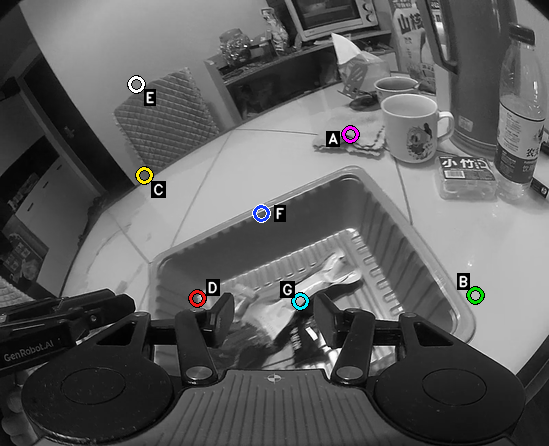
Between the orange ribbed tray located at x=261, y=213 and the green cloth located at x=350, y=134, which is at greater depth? It would be the green cloth.
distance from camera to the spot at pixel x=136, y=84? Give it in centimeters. The depth is 105.8 centimeters.
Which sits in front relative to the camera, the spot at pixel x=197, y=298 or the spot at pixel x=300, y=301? Pretty sure it's the spot at pixel x=300, y=301.
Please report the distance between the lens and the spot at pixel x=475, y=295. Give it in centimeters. Looks like 19.7 centimeters.
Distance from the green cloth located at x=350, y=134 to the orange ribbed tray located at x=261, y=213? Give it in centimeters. It's about 22.2 centimeters.
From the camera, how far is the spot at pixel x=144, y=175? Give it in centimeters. Approximately 144.0 centimeters.
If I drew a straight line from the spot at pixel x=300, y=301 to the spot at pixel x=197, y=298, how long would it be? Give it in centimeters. Around 14.7 centimeters.
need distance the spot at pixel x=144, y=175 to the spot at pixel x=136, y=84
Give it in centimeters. Close to 58.3 centimeters.
